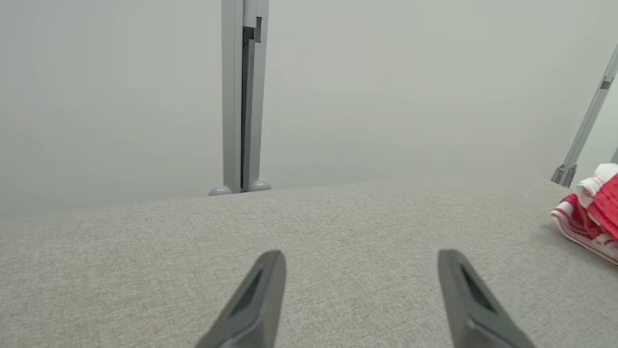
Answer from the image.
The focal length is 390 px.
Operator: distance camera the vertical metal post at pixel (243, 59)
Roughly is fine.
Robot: around 62cm
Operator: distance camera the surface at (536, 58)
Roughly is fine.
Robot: around 84cm
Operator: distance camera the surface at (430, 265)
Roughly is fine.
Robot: around 28cm
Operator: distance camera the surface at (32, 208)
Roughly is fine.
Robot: around 56cm
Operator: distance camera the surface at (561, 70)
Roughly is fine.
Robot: around 89cm
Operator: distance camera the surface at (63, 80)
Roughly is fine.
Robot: around 51cm
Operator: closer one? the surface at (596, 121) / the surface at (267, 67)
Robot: the surface at (267, 67)
